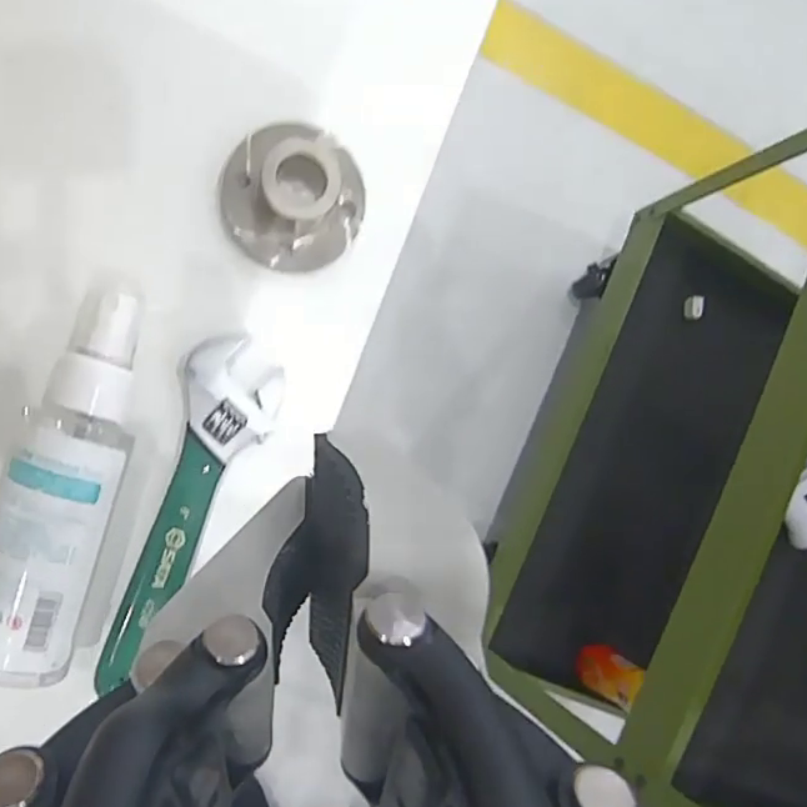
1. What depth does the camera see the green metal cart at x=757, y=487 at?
It's roughly 48.2 cm from the lens.
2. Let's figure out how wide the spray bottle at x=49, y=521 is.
Roughly 3.7 cm.
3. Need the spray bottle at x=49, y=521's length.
14.1 cm.
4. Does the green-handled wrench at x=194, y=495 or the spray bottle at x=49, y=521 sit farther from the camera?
The farther one is the green-handled wrench.
